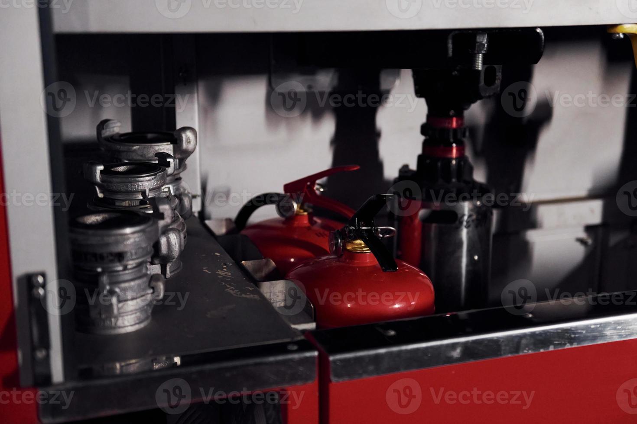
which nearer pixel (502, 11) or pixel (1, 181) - Pixel (1, 181).
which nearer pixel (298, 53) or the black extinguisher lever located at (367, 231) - The black extinguisher lever located at (367, 231).
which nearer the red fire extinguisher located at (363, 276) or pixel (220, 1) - Pixel (220, 1).
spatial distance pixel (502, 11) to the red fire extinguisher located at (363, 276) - 0.300 metres.
